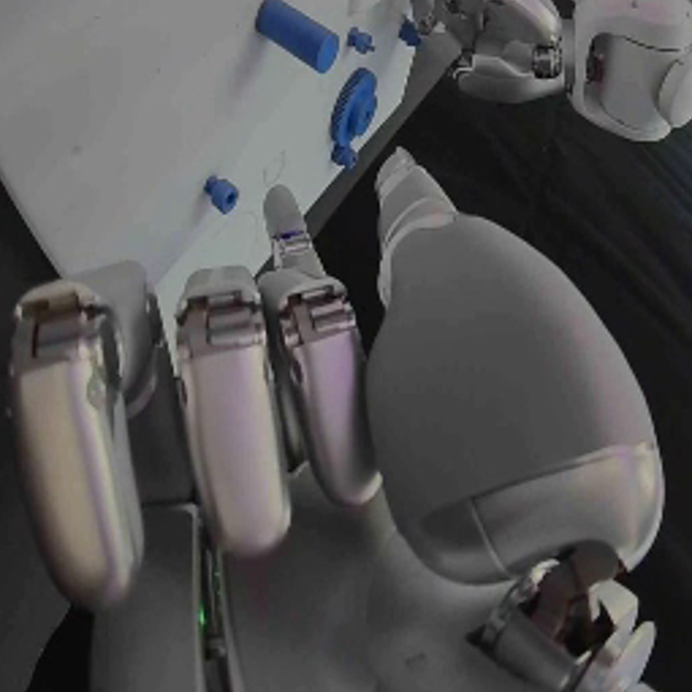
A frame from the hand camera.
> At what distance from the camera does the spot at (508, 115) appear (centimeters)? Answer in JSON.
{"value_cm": 105.0}
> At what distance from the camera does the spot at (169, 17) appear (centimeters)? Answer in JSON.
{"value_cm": 10.0}
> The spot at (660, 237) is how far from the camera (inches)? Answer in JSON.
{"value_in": 42.4}
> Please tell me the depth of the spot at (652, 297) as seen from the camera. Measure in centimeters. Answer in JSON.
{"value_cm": 97.5}
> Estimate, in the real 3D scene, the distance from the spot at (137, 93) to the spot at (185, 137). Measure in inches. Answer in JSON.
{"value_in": 1.3}
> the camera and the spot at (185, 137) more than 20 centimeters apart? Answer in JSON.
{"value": false}
